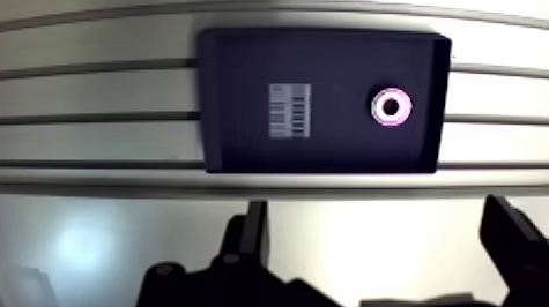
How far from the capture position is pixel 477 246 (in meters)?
0.44

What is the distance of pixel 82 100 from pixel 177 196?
13.3 cm

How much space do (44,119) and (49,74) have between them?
0.162 feet

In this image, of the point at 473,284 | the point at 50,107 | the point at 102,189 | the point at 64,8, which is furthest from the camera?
the point at 473,284

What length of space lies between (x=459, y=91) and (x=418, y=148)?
0.07m

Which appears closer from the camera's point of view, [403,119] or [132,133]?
[403,119]

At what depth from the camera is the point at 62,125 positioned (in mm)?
411

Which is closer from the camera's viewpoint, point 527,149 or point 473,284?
point 527,149

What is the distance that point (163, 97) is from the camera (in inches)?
15.63

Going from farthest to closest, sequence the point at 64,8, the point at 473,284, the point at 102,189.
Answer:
the point at 473,284 > the point at 102,189 > the point at 64,8

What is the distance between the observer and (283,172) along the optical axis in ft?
1.32

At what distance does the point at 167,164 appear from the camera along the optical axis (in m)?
0.43

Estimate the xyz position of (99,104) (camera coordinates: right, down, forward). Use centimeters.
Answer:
(-16.8, -4.7, 40.1)

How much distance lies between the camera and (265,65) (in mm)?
377

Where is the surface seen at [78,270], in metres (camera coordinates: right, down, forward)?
(-0.231, 0.136, 0.470)

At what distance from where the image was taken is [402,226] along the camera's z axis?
0.43 m

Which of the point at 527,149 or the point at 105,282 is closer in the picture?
the point at 527,149

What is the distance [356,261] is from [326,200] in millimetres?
84

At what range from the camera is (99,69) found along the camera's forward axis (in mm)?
392

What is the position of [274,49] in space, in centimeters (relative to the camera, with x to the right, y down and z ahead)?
(0.0, -8.9, 37.1)

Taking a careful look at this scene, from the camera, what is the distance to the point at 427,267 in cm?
45.5

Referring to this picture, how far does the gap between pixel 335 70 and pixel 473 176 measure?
0.600 ft

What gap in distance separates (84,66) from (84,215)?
0.16 meters
